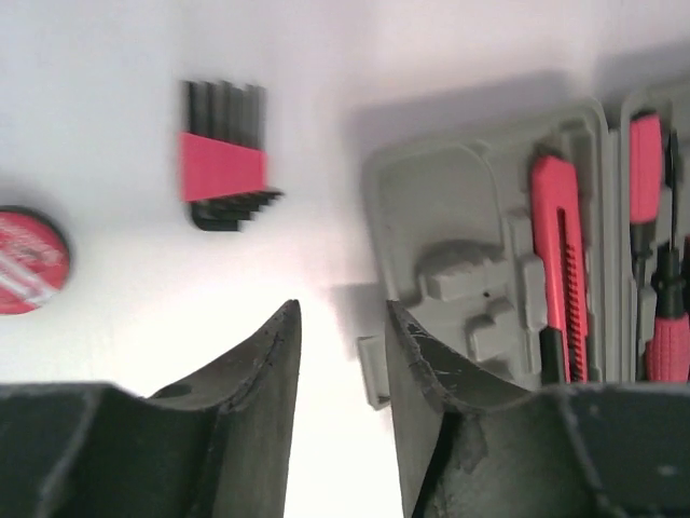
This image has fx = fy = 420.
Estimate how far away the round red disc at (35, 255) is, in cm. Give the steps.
Physical size ≈ 3.9 cm
Endpoints: (35, 212), (35, 309)
Size in the image = 309 - 212 = 97 px
Distance from the camera = focal length · physical size / size in the image = 420 · 3.9 / 97 = 16.9 cm
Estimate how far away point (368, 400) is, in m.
0.203
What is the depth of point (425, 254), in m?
0.213
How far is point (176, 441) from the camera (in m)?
0.049
